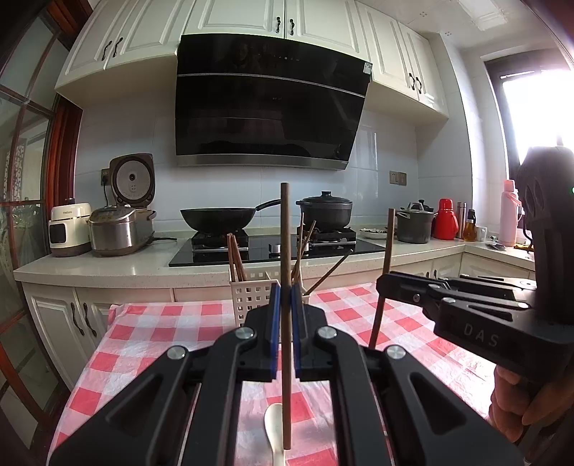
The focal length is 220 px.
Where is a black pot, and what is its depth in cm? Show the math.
Pixel: (329, 211)
Opposite edges: (303, 221), (352, 202)
Apparent size = √((352 − 303)² + (221 − 202)²) = 53 px
Real size ≈ 22.1 cm
Distance = focal length × real size / apparent size = 220 × 22.1 / 53 = 91.7 cm
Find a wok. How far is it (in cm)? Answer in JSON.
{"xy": [226, 220], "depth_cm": 76.4}
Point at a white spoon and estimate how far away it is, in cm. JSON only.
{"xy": [273, 413], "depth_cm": 22.8}
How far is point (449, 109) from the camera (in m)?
1.039
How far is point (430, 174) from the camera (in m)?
1.352
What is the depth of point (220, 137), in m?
0.918
